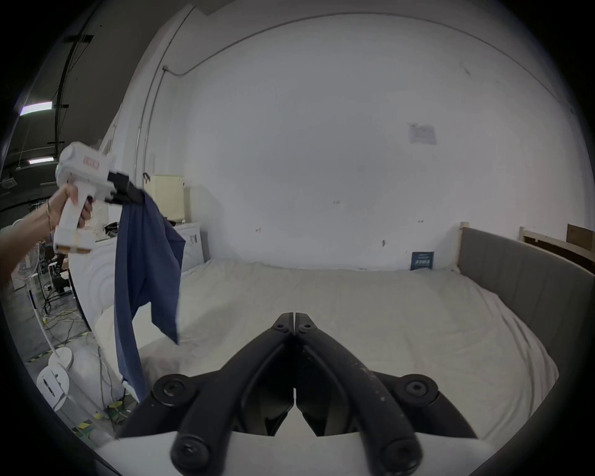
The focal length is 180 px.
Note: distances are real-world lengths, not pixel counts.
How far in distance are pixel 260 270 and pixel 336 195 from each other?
29.43 inches

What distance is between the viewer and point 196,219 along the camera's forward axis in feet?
5.510

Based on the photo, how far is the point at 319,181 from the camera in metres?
1.214

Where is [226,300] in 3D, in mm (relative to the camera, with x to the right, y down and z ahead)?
(-344, 298, 767)

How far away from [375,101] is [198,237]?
1.894 m

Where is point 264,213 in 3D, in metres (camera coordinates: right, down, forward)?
(-0.271, -0.206, 1.396)

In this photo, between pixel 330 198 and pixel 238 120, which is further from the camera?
pixel 238 120

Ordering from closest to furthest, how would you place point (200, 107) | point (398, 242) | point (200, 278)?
point (200, 278)
point (398, 242)
point (200, 107)

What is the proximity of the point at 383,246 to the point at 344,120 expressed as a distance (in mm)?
962

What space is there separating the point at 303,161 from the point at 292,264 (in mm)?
796

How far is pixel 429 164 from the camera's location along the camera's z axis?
3.066 feet

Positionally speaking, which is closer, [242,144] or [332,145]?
[332,145]

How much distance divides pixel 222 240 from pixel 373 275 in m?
1.338

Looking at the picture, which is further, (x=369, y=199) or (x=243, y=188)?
(x=243, y=188)

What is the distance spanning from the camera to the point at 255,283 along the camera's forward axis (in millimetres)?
977

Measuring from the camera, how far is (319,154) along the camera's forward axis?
3.863 feet

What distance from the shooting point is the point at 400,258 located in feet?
3.653

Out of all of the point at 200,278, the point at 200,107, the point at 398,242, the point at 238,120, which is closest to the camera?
the point at 200,278

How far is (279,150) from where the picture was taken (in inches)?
49.74

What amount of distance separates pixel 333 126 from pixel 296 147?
0.322m

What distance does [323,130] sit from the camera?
1.133 metres

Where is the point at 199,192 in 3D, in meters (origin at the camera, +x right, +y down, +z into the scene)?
(-1.016, -0.476, 1.605)

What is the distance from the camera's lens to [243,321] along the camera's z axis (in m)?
0.613
